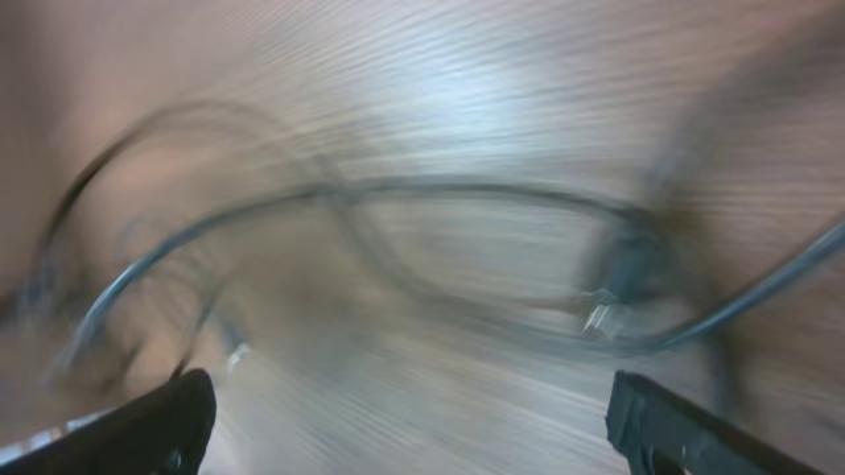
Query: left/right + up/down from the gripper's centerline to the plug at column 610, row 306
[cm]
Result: Move the gripper 5.2 cm right and 0.6 cm up.
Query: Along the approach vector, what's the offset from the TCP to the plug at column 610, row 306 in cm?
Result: Looks like 2.6 cm.
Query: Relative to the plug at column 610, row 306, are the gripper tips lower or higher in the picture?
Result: In the picture, the gripper tips appear lower than the plug at column 610, row 306.
